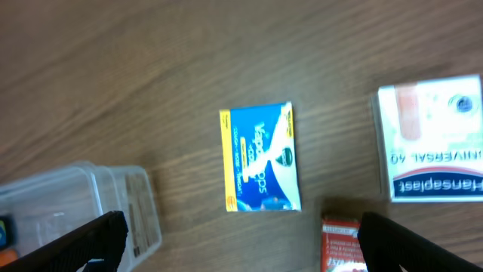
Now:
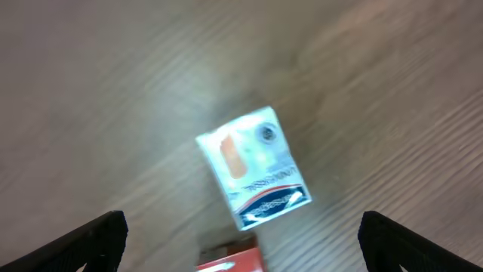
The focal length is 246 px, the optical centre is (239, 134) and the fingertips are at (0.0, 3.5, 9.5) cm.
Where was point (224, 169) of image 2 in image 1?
[395, 125]
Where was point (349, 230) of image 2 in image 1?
out of view
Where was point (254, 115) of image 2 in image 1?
[449, 82]
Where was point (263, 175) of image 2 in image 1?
[440, 149]
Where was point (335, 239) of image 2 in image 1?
out of view
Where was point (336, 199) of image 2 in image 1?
out of view
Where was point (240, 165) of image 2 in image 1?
[415, 129]
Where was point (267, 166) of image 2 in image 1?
[448, 140]
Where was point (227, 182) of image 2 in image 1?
[393, 140]
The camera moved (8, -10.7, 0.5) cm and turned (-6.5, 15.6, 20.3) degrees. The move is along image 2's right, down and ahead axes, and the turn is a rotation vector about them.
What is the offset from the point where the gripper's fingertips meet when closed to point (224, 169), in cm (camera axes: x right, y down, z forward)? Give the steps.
Same point in image 1: (395, 125)
Lens distortion: small
Corrected for the turn = (395, 125) rotated by (6.5, -15.6, -20.3) degrees = (301, 62)
Shift in y = 62 − 169 = -107 px
Pixels from centre = 62 − 134 = -72 px
Depth = (focal length × move down − pixels from centre × move ahead) / shift = (246 × (-10.7) − (-72) × 0.5) / (-107) = (-2632.2 − (-36)) / (-107) = -2596.2 / (-107) = 24.3 cm
Right of the camera = (x − centre x) × depth / focal length = (224 − 239) × 24.3 / 246 = -1.5 cm
Down from the camera = (y − centre y) × depth / focal length = (169 − 134) × 24.3 / 246 = 3.5 cm
Offset = (right, down, depth) − fingertips = (-1.5, 3.5, 24.3) − (0.0, 3.5, 9.5) = (-1.5, 0.0, 14.8) cm
If I closed now, would that point be between the fingertips? no
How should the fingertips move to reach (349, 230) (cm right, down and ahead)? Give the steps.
Same point in image 1: out of view, so can't triangulate
Depth ≈ 29.4 cm
Right of the camera ≈ 13.3 cm
Down from the camera ≈ 11.6 cm
Offset = (right, down, depth) − fingertips = (13.3, 11.6, 29.4) − (0.0, 3.5, 9.5) = (13.3, 8.1, 19.9) cm
If I closed now, would that point be between the fingertips? no
